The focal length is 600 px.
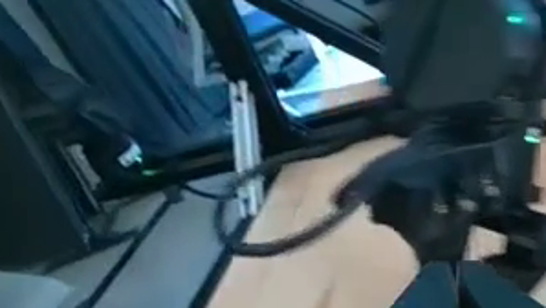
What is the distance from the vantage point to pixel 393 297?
0.437 metres

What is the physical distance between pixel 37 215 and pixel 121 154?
220.9cm

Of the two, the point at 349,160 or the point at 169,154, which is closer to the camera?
the point at 349,160

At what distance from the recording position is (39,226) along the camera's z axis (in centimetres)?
289.9

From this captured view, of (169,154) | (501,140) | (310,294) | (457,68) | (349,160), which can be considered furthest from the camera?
(169,154)

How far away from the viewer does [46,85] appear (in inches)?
30.07

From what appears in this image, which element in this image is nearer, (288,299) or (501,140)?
(501,140)

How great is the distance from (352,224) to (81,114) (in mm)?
402

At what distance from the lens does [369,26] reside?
0.878 m

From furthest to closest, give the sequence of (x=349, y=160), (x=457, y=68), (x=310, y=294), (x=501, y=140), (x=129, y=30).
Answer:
(x=129, y=30)
(x=349, y=160)
(x=310, y=294)
(x=501, y=140)
(x=457, y=68)

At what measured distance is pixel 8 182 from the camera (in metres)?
2.834

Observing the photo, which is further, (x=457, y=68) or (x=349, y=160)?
(x=349, y=160)

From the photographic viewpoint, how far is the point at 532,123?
0.303 metres

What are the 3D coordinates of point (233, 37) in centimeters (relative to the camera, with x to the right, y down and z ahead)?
(-3.7, -12.3, 66.3)

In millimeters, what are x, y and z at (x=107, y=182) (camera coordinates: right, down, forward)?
(-207, 38, 840)

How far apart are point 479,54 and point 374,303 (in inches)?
9.70

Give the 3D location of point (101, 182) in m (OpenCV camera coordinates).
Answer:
(-0.214, 0.039, 0.842)

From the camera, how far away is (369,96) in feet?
2.464

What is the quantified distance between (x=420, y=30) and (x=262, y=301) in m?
0.312

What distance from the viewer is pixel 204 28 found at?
2.195 feet

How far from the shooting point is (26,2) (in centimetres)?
272.9

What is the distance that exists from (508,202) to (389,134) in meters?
0.364

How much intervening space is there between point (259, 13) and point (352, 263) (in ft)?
0.999
